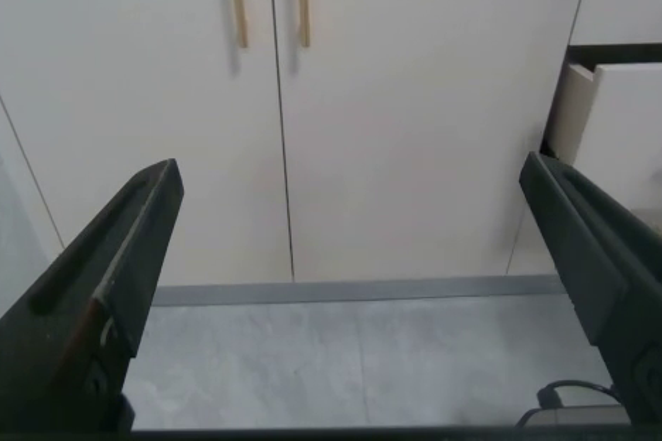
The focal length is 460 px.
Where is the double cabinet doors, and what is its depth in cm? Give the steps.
Pixel: (152, 101)
Endpoints: (6, 108), (549, 108)
Apparent span = 549 - 6 = 543 px
Actual span ~ 76.4 cm
Depth = focal length * actual span / apparent span = 460 * 76.4 / 543 = 64.7 cm
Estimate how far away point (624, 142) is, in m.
0.702
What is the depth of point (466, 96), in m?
0.648
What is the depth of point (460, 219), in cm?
78.3
